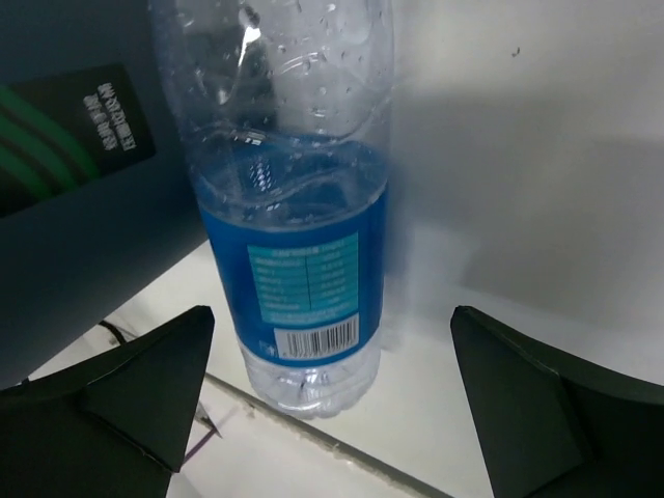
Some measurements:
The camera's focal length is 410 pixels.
the surface at (146, 317) vs the surface at (181, 109) nearer camera = the surface at (181, 109)
range to the surface at (23, 243) = 104 mm
the surface at (600, 130) distance from viewpoint = 104 mm
closer to camera (the surface at (485, 449) vs the surface at (261, 422)) = the surface at (485, 449)
range the surface at (433, 67) to the surface at (485, 449) = 114 mm
the surface at (433, 67) depth (from camera) = 122 mm
